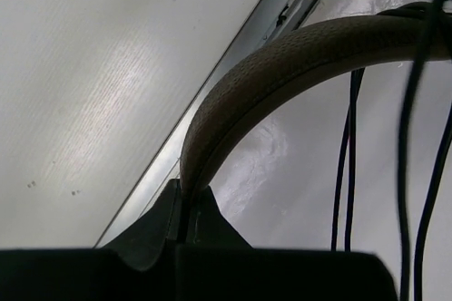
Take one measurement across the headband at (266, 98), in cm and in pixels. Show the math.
Real span ≈ 7.6 cm
Endpoints: (181, 153), (393, 17)
Span in the image = sqrt((393 - 181)^2 + (153 - 17)^2) = 252 px
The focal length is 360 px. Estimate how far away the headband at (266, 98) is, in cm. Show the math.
Depth = focal length * real span / span in the image = 360 * 7.6 / 252 = 10.9 cm
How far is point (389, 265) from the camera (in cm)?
38.2
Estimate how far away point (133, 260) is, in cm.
7.0
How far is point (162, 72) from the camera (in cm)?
32.2
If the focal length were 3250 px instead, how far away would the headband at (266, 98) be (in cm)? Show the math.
Depth = focal length * real span / span in the image = 3250 * 7.6 / 252 = 98.0 cm
